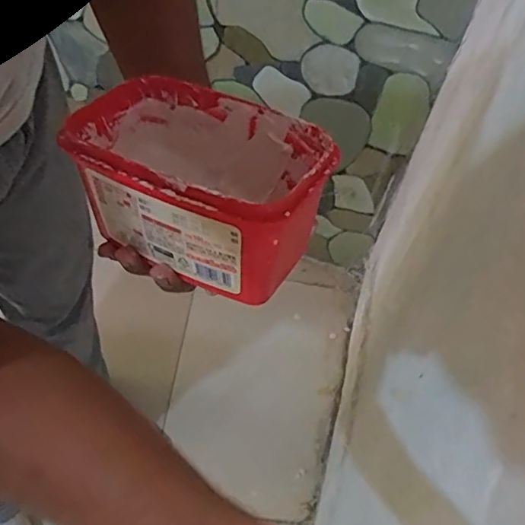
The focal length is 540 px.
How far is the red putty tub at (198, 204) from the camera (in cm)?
35.0
